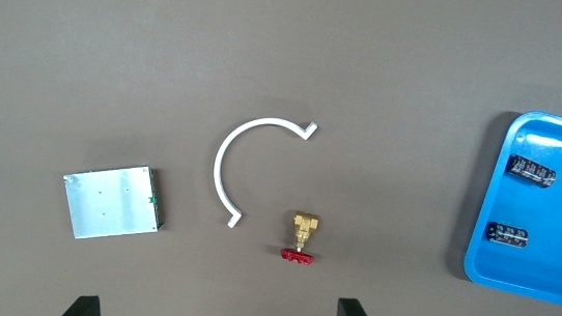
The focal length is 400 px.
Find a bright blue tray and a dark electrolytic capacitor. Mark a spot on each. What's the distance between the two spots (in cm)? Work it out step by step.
Bright blue tray: at (536, 269), depth ≈ 61.5 cm
Dark electrolytic capacitor: at (502, 233), depth ≈ 58.6 cm
Gap in the image plane ≈ 9.5 cm
Depth gap = 61.5 - 58.6 = 2.9 cm
Distance = √(gap in the image plane² + depth gap²) = √(9.5² + 2.9²) = 9.9 cm
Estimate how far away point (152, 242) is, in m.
0.640
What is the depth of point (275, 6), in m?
0.582
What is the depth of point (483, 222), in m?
0.576
